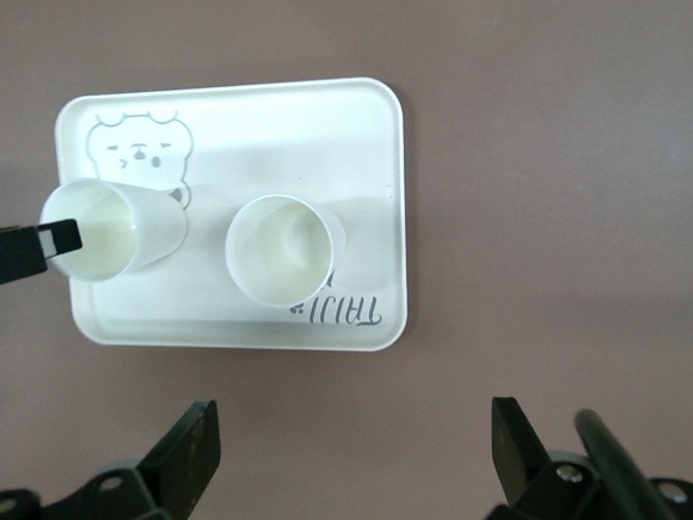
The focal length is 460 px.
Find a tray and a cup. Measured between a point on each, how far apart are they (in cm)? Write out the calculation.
Tray: pixel (323, 140), depth ~ 38.4 cm
Cup: pixel (123, 238), depth ~ 35.9 cm
Gap across the image ~ 17.3 cm
Depth gap = 38.4 - 35.9 = 2.5 cm
Total distance = sqrt(gap across the image**2 + depth gap**2) = sqrt(17.3**2 + 2.5**2) = 17.5 cm
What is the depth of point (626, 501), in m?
0.10
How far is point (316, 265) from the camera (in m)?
0.40
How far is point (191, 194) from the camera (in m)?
0.41
